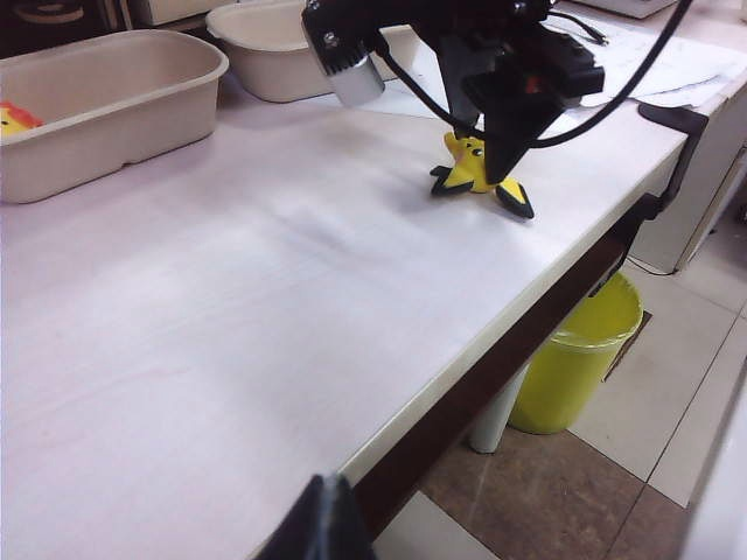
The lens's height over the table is 19.0 centimeters.
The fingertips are 9.7 centimeters off the table.
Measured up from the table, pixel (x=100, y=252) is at 0.0 centimeters.
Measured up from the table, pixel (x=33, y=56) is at 5.0 centimeters.
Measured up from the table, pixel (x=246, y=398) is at 0.0 centimeters.
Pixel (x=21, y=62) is 4.8 centimeters above the table.
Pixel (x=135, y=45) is 4.3 centimeters above the table.
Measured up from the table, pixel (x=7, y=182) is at 2.0 centimeters.
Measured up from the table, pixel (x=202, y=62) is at 3.9 centimeters.
